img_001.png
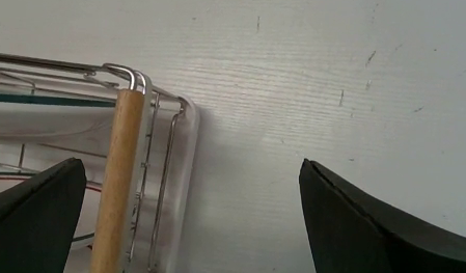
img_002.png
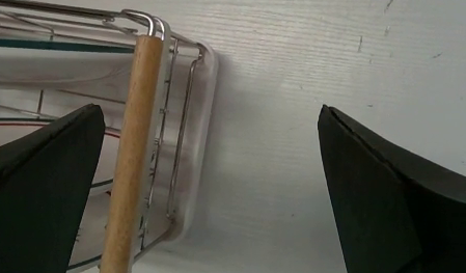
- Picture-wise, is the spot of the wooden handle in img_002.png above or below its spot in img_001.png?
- above
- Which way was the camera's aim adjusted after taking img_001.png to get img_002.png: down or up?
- down
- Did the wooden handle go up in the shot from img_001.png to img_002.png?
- yes
